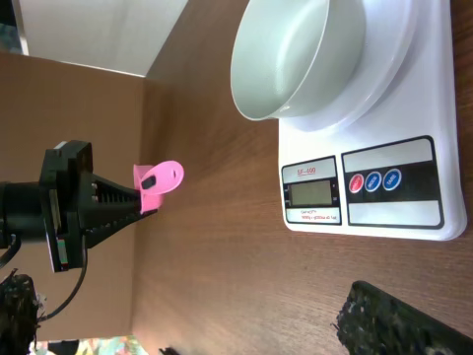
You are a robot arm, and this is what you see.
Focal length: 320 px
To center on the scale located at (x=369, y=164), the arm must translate right.
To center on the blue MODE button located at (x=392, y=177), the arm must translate right.
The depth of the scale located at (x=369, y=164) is 8.9 inches.
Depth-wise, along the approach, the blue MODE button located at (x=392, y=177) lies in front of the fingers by 4.7 inches.
